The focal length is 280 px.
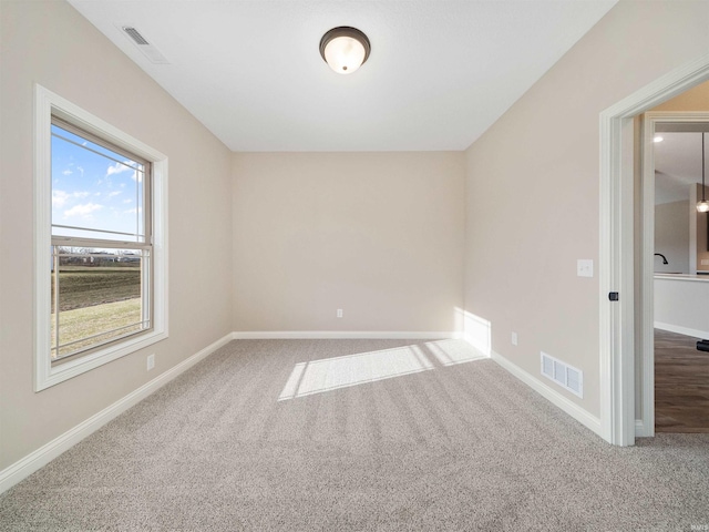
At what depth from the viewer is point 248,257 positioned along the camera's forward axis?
4.25 meters

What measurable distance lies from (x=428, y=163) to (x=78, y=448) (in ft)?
15.1

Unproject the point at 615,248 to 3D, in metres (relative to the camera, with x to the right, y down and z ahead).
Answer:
(1.66, -0.11, 1.78)

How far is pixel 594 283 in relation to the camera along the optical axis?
1.93 m

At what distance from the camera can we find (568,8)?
5.83 ft

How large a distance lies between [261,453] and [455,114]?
357 centimetres

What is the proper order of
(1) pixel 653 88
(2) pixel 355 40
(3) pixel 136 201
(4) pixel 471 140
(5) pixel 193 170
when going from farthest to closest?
(4) pixel 471 140
(5) pixel 193 170
(3) pixel 136 201
(2) pixel 355 40
(1) pixel 653 88

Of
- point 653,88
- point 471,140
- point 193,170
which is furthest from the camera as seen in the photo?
point 471,140

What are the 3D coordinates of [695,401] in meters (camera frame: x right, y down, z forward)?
(2.80, 1.12, 2.31)

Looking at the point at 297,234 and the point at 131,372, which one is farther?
the point at 297,234

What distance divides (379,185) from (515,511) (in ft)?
12.3

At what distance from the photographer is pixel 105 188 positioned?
2240 millimetres

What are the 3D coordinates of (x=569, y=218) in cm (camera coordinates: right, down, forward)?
(165, -36, 215)

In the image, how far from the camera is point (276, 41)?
6.75 feet

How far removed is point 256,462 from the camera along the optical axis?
163 cm

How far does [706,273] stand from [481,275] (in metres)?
7.00

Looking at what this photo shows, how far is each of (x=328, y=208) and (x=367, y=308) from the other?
63.7 inches

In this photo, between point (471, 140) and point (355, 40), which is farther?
point (471, 140)

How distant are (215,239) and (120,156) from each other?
4.82ft

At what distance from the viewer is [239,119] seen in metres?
3.22

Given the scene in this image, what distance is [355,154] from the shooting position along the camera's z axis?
421 cm

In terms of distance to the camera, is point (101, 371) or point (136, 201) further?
point (136, 201)

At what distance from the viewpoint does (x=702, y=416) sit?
2086 millimetres
